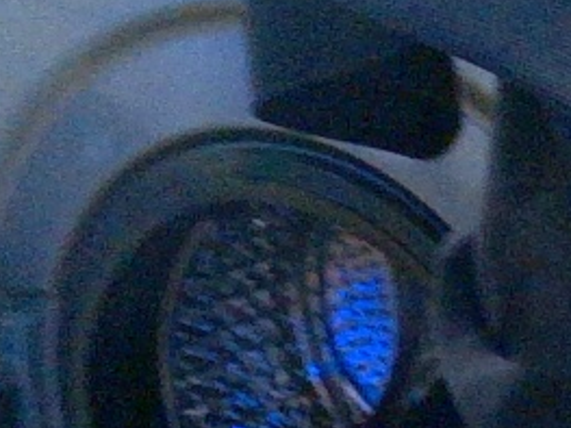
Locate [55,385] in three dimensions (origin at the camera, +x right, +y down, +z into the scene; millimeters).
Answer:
(-161, 124, 645)

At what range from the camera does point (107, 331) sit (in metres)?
0.633

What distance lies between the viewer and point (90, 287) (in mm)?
606

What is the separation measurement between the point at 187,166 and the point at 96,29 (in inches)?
3.60

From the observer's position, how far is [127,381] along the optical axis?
66.7 centimetres

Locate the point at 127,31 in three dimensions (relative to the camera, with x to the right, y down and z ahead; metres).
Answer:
(-0.085, -0.100, 0.519)

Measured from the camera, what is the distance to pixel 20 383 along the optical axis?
65.8 cm

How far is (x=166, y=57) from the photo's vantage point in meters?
0.507

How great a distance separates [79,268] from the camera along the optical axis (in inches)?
23.79

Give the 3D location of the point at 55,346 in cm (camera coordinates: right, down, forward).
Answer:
(-15.8, 9.4, 63.5)

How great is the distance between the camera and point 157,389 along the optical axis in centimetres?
69.0

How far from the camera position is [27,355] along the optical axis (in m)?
0.650

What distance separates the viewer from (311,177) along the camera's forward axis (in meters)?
0.471
